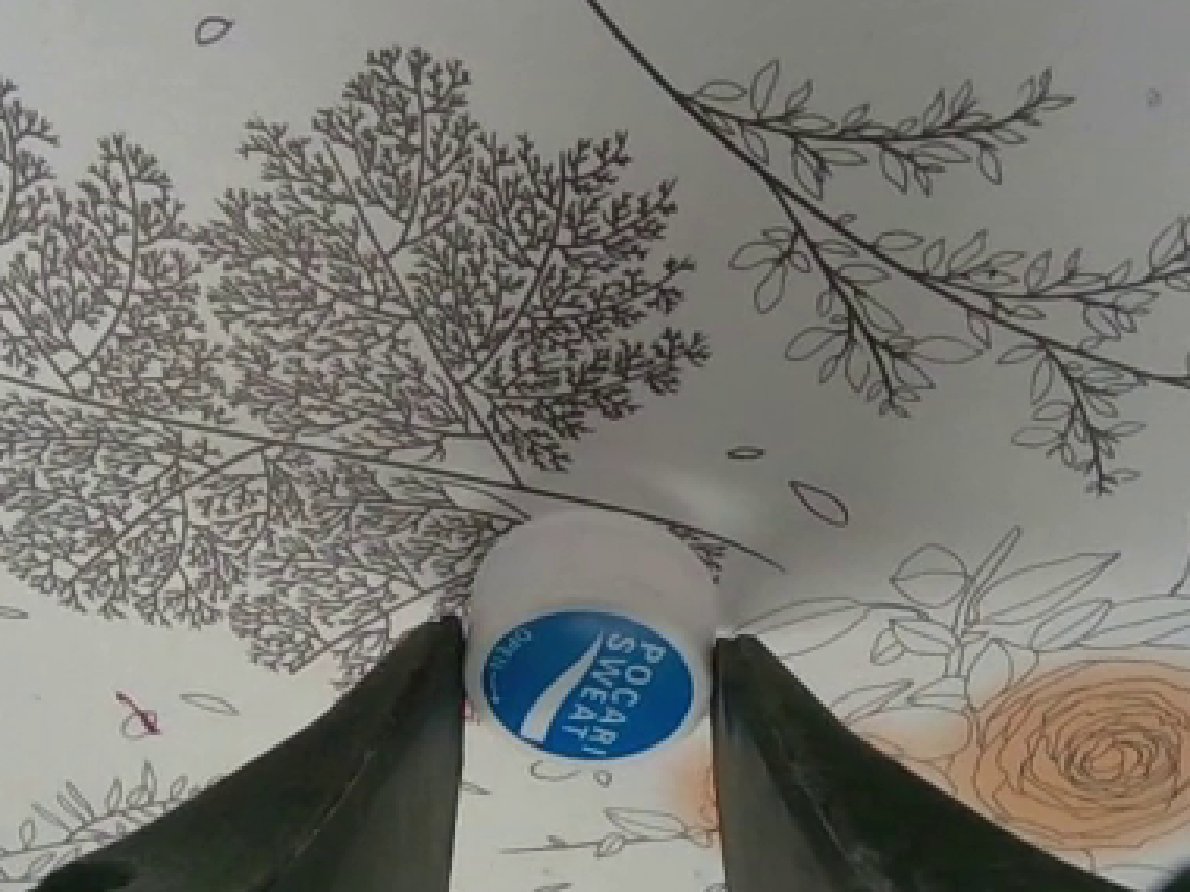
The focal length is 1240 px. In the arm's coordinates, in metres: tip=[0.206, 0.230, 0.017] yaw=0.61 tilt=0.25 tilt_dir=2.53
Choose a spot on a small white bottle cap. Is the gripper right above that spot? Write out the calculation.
Small white bottle cap: pixel (585, 658)
Where the gripper would land: (585, 653)
Offset right in the image ≈ 0.001 m
Offset up in the image ≈ 0.007 m
Image right, in the arm's axes = (cos(yaw), sin(yaw)) = (cos(0.61), sin(0.61)) = (0.820, 0.573)
Image up, in the arm's axes = (-sin(yaw), cos(yaw)) = (-0.573, 0.820)
Move = offset right × image right + offset up × image up = 0.001 × (0.820, 0.573) + 0.007 × (-0.573, 0.820) = (-0.003, 0.006) m
New position = tip + move = (0.206, 0.230) + (-0.003, 0.006) = (0.203, 0.236) m
Length of the move = √((-0.003)² + 0.006²) = 0.007 m
Lined up (within 0.02 m)? 0.007 < 0.02, so yes
